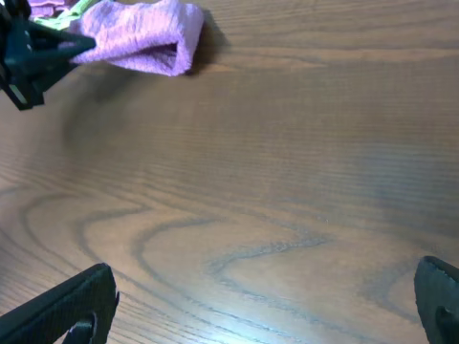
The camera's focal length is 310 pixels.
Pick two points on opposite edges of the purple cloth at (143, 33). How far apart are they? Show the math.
Real size ≈ 16.0 cm
Endpoints: (71, 23), (197, 41)
Size in the image = √((197 − 71)² + (41 − 23)²) = 127 px
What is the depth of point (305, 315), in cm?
24.5
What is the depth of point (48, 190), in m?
0.413
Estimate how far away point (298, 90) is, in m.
0.329
